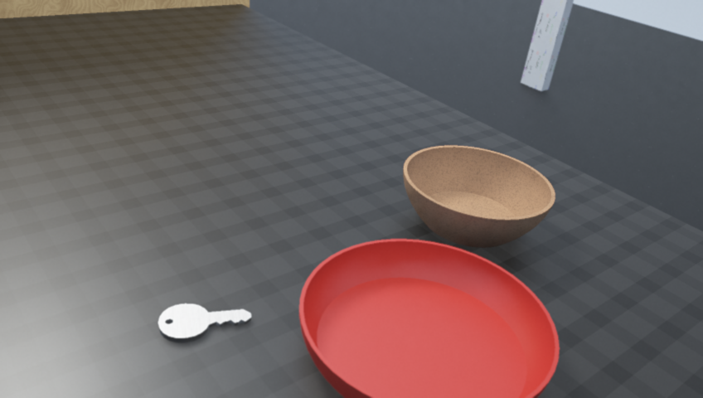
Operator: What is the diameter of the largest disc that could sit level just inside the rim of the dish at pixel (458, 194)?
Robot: 88 millimetres
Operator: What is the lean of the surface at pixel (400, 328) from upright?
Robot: 90°
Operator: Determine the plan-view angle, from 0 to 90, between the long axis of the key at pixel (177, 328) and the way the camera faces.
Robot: 63°
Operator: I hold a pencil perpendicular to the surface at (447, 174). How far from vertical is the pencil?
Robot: 58°
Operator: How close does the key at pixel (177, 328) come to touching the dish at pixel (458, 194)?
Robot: 120 millimetres
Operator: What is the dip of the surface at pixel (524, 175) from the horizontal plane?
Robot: 75°
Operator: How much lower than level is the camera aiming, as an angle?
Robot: 30°
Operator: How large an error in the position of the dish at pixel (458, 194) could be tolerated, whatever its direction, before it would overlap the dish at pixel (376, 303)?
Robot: 21 millimetres
